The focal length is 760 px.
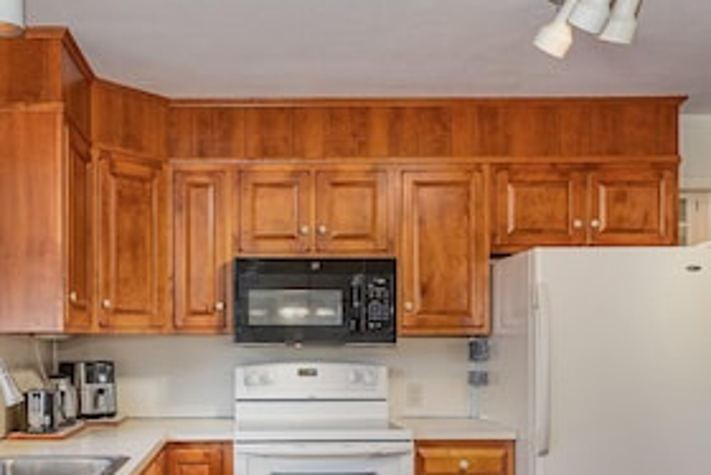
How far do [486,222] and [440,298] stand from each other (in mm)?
405

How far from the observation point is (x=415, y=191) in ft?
12.1

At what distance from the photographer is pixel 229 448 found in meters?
3.12

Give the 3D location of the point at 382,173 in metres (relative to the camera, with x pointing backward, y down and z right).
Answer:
(-3.68, -0.28, 0.10)

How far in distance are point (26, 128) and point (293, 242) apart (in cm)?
130

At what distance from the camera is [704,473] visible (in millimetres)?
3174

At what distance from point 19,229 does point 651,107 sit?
9.37 ft

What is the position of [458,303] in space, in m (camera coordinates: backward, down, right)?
(-3.64, 0.32, 0.46)

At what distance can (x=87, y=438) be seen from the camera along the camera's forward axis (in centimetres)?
282

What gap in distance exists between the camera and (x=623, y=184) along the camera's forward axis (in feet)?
12.5

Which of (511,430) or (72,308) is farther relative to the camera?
(511,430)

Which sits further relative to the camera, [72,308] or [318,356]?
[318,356]

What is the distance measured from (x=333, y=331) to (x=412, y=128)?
1023 millimetres

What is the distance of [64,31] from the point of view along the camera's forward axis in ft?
9.13

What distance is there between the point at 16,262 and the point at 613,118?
2726 millimetres

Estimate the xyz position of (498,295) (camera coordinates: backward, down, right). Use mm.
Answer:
(-3628, 285, 637)

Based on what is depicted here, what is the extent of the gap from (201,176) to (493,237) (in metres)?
1.38

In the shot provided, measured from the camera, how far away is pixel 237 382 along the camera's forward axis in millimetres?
3484

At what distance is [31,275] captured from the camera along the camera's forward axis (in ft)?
8.81

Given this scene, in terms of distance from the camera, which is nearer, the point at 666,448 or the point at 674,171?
the point at 666,448

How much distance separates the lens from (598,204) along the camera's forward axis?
3772 mm
